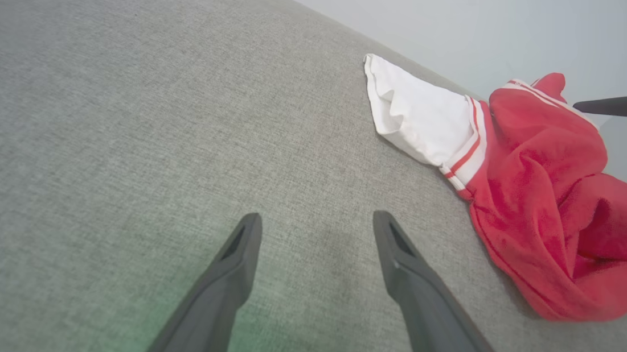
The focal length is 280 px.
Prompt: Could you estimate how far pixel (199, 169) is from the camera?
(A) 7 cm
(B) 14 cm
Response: (B)

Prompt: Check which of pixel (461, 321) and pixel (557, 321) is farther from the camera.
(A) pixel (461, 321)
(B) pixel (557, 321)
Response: (B)

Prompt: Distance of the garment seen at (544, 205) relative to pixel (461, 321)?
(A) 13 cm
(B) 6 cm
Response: (A)

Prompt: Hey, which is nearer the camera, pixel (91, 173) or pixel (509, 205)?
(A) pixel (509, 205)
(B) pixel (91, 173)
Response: (B)

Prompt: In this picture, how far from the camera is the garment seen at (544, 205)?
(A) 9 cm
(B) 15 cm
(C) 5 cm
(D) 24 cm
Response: (B)

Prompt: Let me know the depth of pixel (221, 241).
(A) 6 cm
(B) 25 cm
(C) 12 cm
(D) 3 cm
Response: (C)

